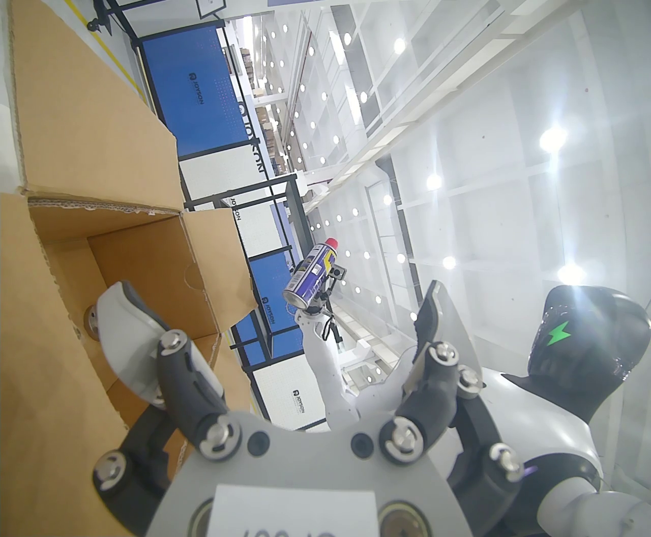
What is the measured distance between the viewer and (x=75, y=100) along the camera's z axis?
0.150 m

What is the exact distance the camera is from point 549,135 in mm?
3266

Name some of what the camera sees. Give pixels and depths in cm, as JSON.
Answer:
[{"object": "box", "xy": [131, 264], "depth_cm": 39.6}]

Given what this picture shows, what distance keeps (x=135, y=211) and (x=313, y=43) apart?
8.019 metres

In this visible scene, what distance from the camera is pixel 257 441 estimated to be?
0.205ft

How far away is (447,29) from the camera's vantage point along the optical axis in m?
3.591

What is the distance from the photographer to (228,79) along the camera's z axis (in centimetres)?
273.0

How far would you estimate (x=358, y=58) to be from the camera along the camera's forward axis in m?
5.356

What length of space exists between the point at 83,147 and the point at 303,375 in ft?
11.240

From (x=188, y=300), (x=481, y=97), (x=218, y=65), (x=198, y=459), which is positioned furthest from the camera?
(x=481, y=97)

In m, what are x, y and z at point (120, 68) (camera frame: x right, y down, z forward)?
(-1.832, -1.969, 2.139)

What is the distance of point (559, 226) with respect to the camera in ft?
11.805

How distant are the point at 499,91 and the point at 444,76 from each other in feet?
2.942

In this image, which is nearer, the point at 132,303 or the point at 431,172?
the point at 132,303

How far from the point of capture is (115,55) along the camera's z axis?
6.716 ft

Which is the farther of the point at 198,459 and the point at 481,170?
the point at 481,170

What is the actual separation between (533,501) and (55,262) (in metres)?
0.730

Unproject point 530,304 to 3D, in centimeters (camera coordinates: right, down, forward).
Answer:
(385.5, 55.0, 408.8)
